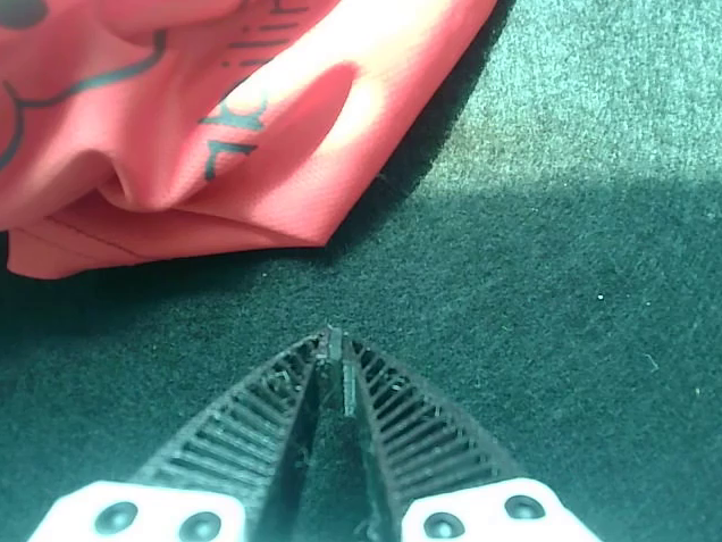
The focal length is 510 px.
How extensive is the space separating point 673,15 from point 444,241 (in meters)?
0.093

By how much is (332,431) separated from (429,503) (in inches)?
2.53

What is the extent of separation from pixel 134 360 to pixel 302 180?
72 millimetres

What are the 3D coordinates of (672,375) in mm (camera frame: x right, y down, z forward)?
(81, 27, 137)

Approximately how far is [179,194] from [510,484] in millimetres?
101

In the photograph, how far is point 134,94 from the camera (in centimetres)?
12.1

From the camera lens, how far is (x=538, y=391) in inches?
5.48

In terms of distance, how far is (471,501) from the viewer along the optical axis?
78 mm

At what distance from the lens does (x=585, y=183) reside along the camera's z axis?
145 millimetres

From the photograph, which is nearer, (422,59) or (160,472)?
(160,472)

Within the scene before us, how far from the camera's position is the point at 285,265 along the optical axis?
0.149m

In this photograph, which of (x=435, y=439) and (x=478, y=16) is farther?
(x=478, y=16)

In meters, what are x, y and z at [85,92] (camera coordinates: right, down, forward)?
(-0.063, -0.041, 0.117)

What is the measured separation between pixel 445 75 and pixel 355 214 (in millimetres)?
47

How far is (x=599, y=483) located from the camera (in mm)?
135

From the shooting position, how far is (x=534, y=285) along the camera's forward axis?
0.142 m

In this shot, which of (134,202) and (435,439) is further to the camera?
(134,202)

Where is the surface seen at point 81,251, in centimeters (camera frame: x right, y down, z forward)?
(-7.7, -0.5, 14.2)

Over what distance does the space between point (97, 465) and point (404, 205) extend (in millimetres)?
115

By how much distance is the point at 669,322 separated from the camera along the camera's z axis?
138mm

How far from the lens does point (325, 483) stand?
0.466ft
